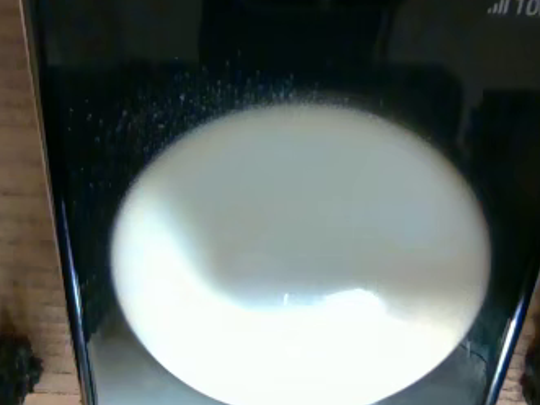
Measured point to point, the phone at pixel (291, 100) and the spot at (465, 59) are 2.3cm apart.
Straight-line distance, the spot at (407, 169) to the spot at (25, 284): 6.5cm.
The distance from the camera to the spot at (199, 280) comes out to 7.8cm.
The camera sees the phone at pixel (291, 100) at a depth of 6.8cm.
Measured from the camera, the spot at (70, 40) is 6.6cm away.
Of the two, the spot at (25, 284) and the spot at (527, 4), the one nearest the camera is the spot at (527, 4).
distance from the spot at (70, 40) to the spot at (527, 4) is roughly 5.7cm
